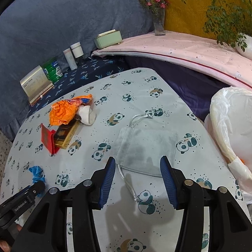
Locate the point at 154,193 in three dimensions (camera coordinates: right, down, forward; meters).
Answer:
(0.035, 0.087, 0.135)

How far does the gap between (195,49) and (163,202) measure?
1.850 feet

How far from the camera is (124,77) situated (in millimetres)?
379

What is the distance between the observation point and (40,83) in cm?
71.6

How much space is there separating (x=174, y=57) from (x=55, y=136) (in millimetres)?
438

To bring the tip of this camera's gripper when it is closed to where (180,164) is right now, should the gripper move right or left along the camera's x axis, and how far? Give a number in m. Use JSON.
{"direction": "right", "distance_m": 0.062}

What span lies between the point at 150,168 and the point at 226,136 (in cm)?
12.4

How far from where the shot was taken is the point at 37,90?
0.699m

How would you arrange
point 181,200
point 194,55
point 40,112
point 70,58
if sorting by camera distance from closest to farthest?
point 181,200 < point 194,55 < point 40,112 < point 70,58

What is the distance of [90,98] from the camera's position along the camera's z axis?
1.004 ft

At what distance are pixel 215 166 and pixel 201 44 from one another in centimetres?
65.9

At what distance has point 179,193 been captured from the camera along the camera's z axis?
0.065 m

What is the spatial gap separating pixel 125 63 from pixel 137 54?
0.913 feet

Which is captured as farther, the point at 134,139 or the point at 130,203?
the point at 134,139

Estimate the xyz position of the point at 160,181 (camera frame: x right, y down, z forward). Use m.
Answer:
(0.045, 0.074, 0.143)

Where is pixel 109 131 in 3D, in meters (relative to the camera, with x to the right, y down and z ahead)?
(-0.031, 0.010, 0.231)

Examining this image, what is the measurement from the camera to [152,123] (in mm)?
213

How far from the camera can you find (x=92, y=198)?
6.6cm

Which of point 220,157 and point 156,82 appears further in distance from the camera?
point 156,82

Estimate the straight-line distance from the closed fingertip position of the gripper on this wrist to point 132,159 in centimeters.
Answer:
5.1

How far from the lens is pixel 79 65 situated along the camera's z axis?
0.875 m

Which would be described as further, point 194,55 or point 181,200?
point 194,55

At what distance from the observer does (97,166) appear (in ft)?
0.609

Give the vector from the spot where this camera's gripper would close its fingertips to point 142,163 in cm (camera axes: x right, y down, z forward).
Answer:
(1.0, 1.4, 4.1)

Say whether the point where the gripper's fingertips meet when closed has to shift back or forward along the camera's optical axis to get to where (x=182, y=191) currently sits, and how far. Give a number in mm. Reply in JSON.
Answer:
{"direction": "back", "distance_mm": 61}

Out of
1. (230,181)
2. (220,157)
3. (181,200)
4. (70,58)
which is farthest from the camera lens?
(70,58)

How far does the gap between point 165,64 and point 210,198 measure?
623 mm
